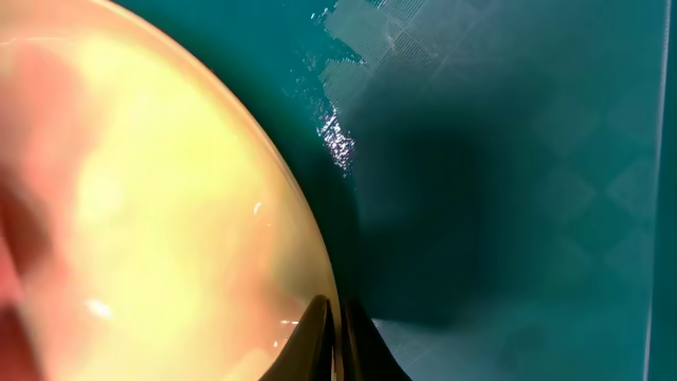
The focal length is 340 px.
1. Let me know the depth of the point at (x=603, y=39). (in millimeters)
77 millimeters
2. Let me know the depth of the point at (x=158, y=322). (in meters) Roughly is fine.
0.11 meters
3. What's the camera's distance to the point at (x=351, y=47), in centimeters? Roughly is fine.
9 centimeters
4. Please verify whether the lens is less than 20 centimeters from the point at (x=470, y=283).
yes
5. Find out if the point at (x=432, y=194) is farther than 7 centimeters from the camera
yes
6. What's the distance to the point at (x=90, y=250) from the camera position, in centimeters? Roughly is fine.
11 centimeters
